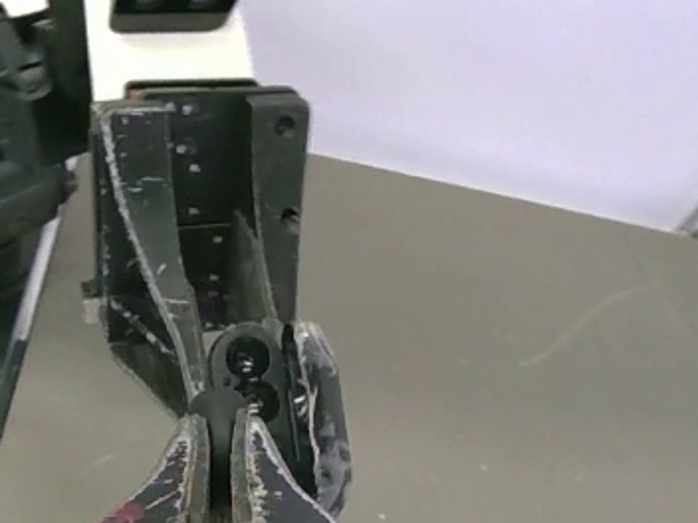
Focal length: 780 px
**Question:** Give me the depth of the surface at (20, 300).
**Answer:** 589 mm

**Question:** How far off is the surface at (189, 201) from the surface at (439, 157)?
**Answer:** 661 mm

**Question:** Of the surface at (439, 157) and the surface at (576, 321), which is a longer way from the camera?
**Answer:** the surface at (439, 157)

**Question:** Work out how far the surface at (6, 377) is from the surface at (20, 300).
**Answer:** 70 mm

**Question:** how far away is the surface at (673, 137) from the surface at (490, 161)
**Answer:** 195 mm

**Question:** What is the range offset of the surface at (673, 137) behind the surface at (189, 201)?
**Answer:** 633 mm

**Question:** Give me the range from the camera to the surface at (490, 161).
**Answer:** 929 mm

**Question:** What's the distance to the surface at (6, 377) from the camera position?
**Answer:** 547 mm

